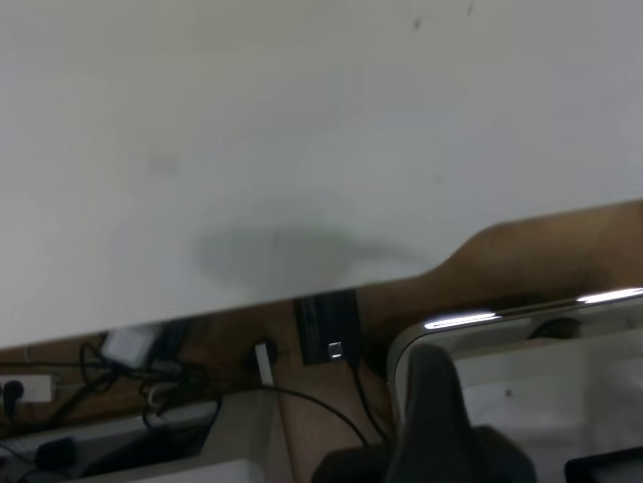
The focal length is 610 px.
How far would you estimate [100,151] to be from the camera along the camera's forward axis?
1.237 ft

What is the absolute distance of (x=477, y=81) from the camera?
38.4 centimetres

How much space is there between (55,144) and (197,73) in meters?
0.10

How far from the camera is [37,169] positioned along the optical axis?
0.38 meters

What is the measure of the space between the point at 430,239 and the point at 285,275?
0.310ft

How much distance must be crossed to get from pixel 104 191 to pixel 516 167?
0.839 feet

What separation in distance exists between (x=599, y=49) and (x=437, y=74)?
0.10 m

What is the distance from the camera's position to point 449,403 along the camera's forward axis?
0.337 feet

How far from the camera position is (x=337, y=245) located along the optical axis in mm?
389

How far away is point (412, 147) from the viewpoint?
1.265ft

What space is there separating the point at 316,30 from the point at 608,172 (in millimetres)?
203

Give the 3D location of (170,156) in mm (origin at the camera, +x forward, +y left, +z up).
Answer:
(379, 97, 57)

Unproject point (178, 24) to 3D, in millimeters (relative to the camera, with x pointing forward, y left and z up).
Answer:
(374, 90, 136)

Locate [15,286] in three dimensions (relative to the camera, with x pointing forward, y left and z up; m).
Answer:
(0.379, 0.191, -0.023)

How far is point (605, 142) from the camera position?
0.39 metres

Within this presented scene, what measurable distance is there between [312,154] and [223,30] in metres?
0.09

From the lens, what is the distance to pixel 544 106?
38.7cm

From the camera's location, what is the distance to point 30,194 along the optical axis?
37.6 centimetres
